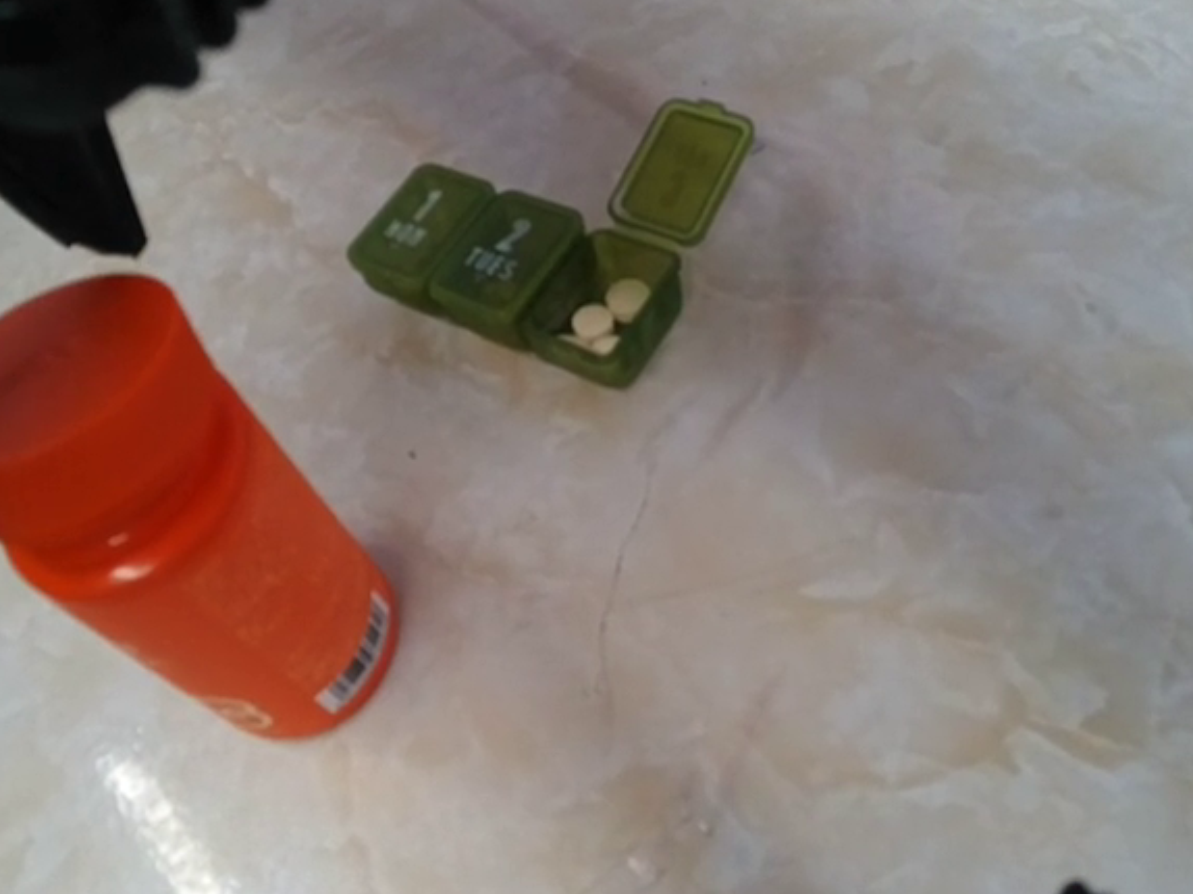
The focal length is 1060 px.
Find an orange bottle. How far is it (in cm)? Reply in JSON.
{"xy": [82, 431], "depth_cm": 15.2}
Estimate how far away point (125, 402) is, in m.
0.16
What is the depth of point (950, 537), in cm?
23.6
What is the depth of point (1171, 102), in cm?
29.2
